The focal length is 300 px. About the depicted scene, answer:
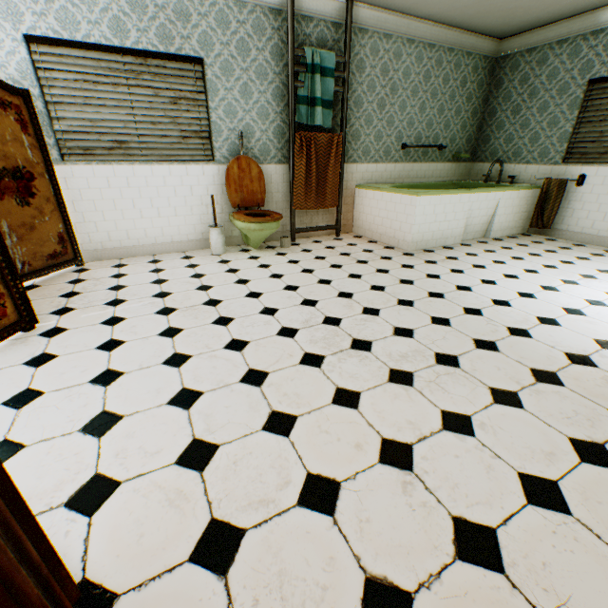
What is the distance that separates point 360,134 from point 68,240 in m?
4.53

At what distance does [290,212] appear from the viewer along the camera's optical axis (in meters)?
4.84

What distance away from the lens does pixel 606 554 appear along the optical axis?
3.46 ft

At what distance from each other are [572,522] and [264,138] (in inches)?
191

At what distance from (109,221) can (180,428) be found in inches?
138

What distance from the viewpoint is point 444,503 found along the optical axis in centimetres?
121

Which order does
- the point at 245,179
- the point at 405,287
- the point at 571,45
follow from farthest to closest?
the point at 571,45, the point at 245,179, the point at 405,287

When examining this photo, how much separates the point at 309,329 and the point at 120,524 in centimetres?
163

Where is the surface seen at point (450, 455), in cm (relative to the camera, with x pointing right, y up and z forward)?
(68, -70, 141)

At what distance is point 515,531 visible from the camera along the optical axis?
3.67 ft

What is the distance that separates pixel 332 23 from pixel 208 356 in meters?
4.90

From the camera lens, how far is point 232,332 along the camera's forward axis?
2.39m

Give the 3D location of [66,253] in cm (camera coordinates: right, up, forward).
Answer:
(-286, 61, 366)

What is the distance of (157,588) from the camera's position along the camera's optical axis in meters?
0.97

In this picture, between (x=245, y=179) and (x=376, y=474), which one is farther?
(x=245, y=179)

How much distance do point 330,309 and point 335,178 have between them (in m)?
2.99

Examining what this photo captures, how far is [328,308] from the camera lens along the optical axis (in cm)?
280

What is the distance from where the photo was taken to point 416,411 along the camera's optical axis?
5.41 feet

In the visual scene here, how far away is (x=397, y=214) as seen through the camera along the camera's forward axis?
182 inches

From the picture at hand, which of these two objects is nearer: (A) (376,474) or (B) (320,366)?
(A) (376,474)

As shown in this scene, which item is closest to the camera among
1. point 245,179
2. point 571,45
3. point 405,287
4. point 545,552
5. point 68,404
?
point 545,552

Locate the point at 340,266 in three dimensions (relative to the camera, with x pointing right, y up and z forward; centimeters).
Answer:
(47, 48, 390)

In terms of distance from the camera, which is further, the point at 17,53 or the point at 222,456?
the point at 17,53
